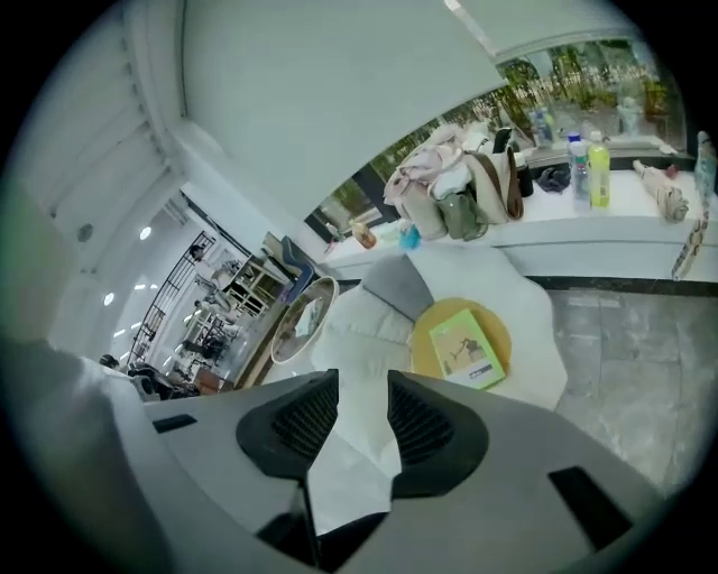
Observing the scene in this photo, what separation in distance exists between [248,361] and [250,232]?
1.79 metres

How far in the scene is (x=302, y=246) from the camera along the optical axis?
1611mm

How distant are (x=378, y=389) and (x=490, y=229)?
0.68m

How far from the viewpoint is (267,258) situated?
245.1 cm

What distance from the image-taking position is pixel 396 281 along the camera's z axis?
0.73 m

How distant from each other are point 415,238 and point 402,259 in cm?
12.0

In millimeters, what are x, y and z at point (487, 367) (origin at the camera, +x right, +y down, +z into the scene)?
(340, 214, 375)

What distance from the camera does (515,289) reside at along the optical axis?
453mm

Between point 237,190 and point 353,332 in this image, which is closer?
point 353,332

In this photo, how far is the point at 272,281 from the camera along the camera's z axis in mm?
2747

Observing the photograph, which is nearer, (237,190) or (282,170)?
(282,170)

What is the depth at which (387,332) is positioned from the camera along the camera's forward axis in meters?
0.69

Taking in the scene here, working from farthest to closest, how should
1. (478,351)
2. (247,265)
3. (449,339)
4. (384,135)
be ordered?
(247,265)
(384,135)
(449,339)
(478,351)

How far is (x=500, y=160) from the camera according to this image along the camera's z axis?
318mm

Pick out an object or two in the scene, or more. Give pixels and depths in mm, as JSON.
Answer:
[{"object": "book", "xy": [467, 346], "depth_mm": 446}]

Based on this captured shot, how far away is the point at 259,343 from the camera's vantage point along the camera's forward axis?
2114 mm

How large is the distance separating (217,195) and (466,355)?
2.65 metres

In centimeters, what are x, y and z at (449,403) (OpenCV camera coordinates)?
(3.9, 5.2, 6.3)
